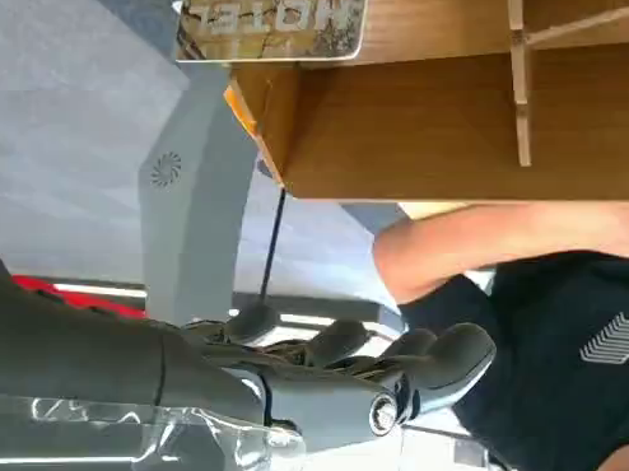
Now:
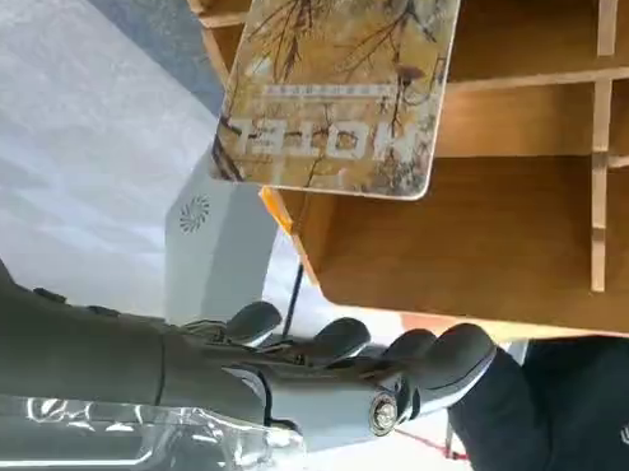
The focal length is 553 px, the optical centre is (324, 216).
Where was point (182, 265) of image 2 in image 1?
[157, 221]
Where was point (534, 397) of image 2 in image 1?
[500, 323]
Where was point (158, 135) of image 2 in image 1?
[125, 95]
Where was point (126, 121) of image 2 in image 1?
[91, 81]
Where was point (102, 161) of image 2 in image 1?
[68, 124]
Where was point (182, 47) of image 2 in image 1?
[144, 0]
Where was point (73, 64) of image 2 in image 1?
[31, 22]
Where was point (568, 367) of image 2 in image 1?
[532, 294]
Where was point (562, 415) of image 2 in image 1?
[526, 338]
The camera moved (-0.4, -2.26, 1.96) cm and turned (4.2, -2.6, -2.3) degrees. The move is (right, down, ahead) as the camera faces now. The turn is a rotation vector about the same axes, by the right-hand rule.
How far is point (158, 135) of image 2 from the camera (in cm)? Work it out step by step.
In image 1: (125, 95)
Lens distortion: small
Without the rotation = (125, 95) rotated by (-4.2, 2.6, 2.3) degrees = (159, 131)
Disparity in y = 131 − 135 = -4 px, too small to triangulate
Estimated depth ≈ 217.4 cm
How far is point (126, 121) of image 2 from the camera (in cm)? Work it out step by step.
In image 1: (91, 81)
Lens distortion: small
Without the rotation = (91, 81) rotated by (-4.2, 2.6, 2.3) degrees = (128, 117)
Disparity in y = 117 − 121 = -4 px, too small to triangulate
Estimated depth ≈ 210.5 cm
